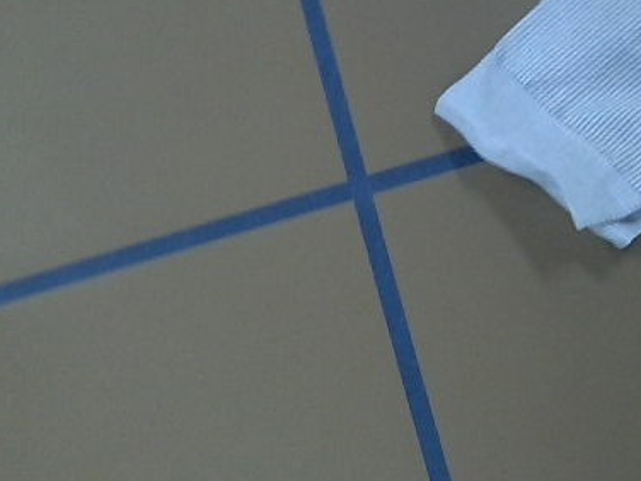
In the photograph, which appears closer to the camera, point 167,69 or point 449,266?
point 449,266

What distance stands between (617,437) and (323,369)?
5.66 inches

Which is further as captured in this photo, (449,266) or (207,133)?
(207,133)

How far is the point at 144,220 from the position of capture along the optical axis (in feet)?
1.343

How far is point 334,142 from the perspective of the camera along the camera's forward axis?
1.312 feet

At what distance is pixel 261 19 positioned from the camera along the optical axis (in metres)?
0.413

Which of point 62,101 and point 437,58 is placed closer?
point 437,58

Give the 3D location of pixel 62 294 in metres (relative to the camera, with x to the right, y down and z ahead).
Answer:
(-0.128, 0.027, 0.411)

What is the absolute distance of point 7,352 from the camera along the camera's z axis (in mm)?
412

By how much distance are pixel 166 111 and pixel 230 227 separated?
7.0cm

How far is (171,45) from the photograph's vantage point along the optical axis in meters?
0.418

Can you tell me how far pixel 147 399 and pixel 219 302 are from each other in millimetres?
58

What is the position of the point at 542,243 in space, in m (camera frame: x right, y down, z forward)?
(0.109, 0.001, 0.379)

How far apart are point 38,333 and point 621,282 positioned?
28.8 centimetres

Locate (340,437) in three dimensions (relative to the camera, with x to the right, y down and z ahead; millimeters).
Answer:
(10, 94, 383)

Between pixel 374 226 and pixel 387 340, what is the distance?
5.6 centimetres

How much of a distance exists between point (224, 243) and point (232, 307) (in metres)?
0.033

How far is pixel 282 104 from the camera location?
406mm

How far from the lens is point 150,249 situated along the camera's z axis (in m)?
0.407

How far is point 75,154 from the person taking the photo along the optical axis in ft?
1.373

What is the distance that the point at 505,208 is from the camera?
384 mm
